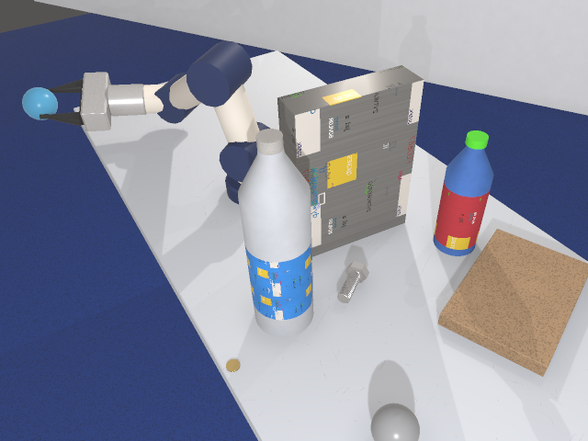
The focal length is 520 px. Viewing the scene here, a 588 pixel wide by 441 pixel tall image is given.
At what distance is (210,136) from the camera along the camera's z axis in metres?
1.166

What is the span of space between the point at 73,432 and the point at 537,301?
1.466 m

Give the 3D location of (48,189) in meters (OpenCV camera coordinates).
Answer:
(-1.225, -0.153, 2.586)

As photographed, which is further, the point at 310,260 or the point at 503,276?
the point at 503,276

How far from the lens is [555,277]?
782 millimetres

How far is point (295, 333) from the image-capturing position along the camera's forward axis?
0.748 m

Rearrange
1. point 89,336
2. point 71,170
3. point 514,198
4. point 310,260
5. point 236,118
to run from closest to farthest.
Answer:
point 310,260 < point 236,118 < point 89,336 < point 514,198 < point 71,170

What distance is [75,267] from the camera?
85.29 inches

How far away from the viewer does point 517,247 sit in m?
0.832

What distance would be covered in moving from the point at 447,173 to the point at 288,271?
11.89 inches

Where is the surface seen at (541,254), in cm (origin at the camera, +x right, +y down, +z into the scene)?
(39.0, 5.4, 81.7)

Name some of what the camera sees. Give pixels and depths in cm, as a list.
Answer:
- ball [39,102]: 105.0 cm
- box [516,299]: 75.2 cm
- bottle [277,238]: 61.9 cm

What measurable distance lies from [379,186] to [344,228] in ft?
0.295

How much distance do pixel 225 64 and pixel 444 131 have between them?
2231 mm

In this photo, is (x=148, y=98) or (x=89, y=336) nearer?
(x=148, y=98)

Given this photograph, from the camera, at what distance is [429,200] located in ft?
3.167

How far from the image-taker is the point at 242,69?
0.853 metres

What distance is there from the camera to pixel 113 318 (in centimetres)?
195.7
